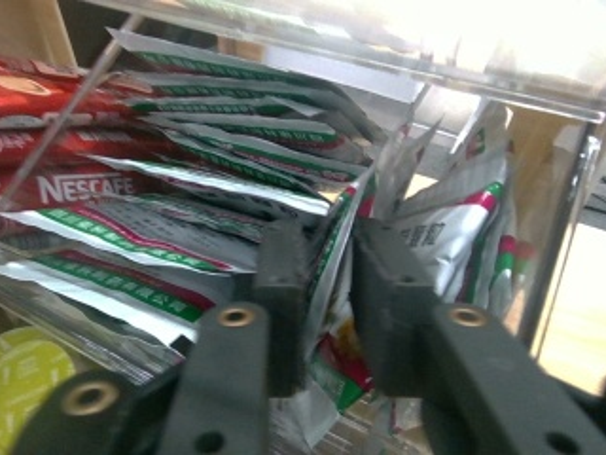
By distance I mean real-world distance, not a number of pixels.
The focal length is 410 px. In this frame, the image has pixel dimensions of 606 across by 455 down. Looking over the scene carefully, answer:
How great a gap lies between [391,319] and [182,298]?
0.157 feet

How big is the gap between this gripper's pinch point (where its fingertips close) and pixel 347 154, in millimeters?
28

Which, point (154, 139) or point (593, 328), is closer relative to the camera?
point (154, 139)

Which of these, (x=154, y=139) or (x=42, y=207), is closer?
(x=42, y=207)

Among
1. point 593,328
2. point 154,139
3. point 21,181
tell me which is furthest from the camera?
point 593,328

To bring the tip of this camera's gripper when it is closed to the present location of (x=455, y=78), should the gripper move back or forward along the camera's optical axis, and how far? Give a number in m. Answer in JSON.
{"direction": "back", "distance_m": 0.018}

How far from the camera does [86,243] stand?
0.111 meters

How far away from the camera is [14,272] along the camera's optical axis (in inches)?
4.11

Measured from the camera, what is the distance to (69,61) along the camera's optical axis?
0.239m

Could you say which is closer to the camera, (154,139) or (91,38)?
(154,139)

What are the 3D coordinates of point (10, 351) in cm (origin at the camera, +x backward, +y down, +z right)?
(-19.7, 6.1, -14.4)

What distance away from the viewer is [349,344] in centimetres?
9.6

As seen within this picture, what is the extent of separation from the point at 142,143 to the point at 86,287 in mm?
57

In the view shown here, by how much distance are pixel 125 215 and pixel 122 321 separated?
4.8cm

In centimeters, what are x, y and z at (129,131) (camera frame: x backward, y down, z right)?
(-13.8, -3.3, -5.9)

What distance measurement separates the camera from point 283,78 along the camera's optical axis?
0.116 m

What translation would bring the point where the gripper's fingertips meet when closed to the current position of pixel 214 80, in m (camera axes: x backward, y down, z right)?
(-0.009, -0.050, -0.032)

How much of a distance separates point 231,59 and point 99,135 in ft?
0.168

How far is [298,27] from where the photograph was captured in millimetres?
108

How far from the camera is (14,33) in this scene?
21.5cm

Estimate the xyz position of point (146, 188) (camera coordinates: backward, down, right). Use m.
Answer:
(-0.142, -0.014, -0.055)

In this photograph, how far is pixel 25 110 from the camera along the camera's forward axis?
107 mm

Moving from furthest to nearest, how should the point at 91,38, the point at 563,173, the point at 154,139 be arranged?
the point at 91,38 → the point at 154,139 → the point at 563,173

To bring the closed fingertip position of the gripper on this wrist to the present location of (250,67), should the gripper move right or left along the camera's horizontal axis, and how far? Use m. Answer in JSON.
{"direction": "left", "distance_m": 0.020}

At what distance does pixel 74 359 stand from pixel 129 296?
0.120 meters

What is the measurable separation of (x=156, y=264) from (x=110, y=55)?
6.7 centimetres

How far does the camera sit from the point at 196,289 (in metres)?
0.095
